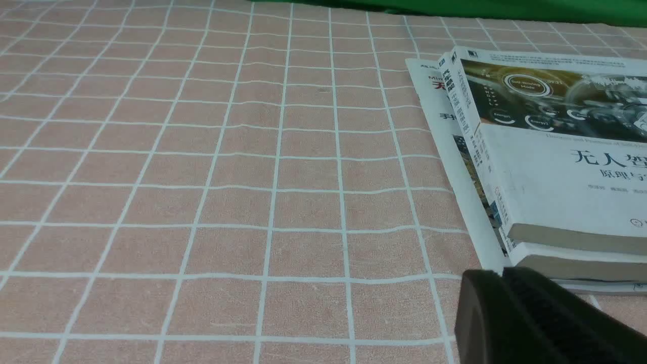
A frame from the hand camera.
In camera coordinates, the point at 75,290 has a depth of 27.2 centimeters.
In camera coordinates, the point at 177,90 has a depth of 45.1 centimeters.
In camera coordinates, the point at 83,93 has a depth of 44.0 centimeters.
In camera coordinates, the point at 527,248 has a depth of 27.0 centimeters.
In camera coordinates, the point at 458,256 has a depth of 29.6 centimeters.
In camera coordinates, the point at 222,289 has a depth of 27.6 centimeters.
